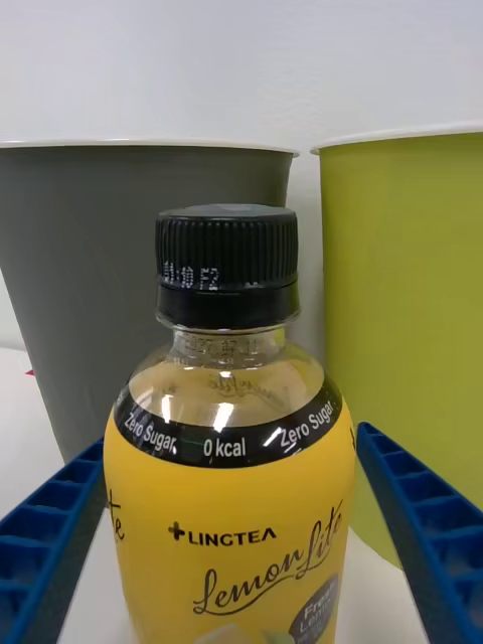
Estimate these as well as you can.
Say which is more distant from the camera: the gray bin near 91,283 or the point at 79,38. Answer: the point at 79,38
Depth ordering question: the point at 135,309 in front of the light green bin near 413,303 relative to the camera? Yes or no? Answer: no
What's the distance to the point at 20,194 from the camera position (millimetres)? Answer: 175 millimetres
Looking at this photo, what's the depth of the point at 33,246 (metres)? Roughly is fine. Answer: 0.19 metres
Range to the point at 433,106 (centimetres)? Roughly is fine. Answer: 29 centimetres
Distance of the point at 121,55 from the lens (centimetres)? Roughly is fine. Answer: 35 centimetres
